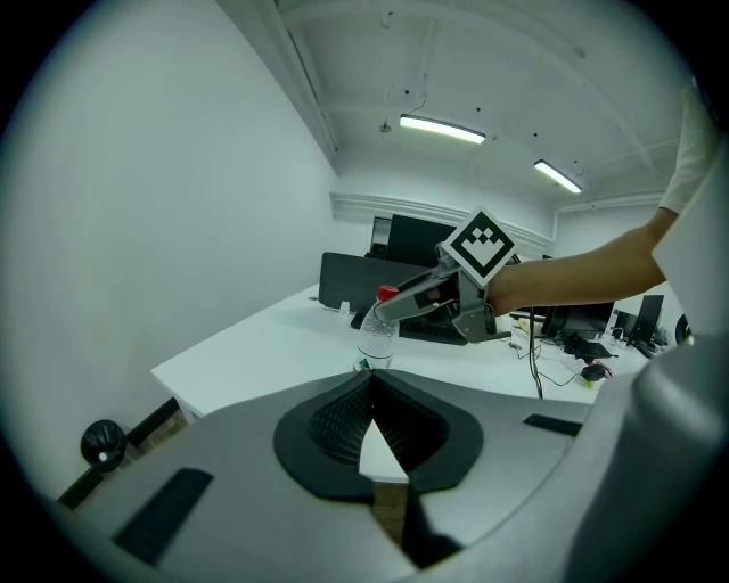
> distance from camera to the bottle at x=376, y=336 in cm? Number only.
24.6
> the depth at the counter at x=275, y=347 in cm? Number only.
41.4
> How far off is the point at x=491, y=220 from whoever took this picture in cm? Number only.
14.8
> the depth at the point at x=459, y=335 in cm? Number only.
62.4
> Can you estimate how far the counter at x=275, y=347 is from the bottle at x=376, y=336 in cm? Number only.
32.0
